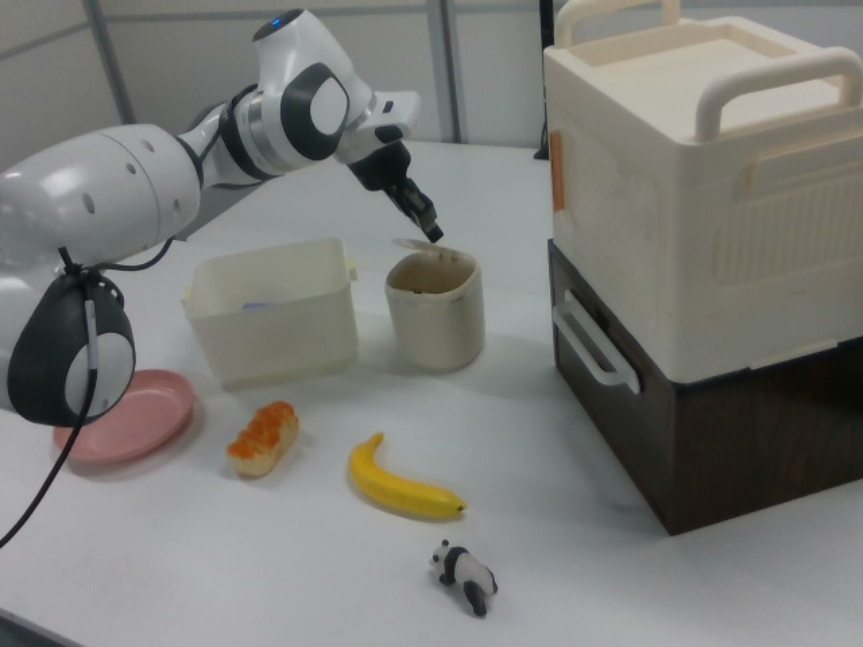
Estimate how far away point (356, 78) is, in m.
0.973
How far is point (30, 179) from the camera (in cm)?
62.8
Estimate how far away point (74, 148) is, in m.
0.665
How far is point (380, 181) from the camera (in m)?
1.031
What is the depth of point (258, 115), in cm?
88.1
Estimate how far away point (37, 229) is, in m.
0.623
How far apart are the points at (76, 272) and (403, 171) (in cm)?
48.7
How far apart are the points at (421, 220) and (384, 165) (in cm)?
8.9
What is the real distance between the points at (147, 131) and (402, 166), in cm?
38.5
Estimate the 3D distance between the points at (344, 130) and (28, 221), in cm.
43.2
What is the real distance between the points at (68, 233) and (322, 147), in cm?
33.4
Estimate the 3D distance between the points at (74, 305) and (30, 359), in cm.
5.0
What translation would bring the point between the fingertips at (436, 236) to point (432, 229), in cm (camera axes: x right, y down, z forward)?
-0.6, -0.7, -2.5
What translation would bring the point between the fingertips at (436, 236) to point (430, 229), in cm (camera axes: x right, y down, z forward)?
-0.8, -0.6, -2.6
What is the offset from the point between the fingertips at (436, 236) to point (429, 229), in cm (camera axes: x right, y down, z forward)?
-0.9, -0.6, -2.7
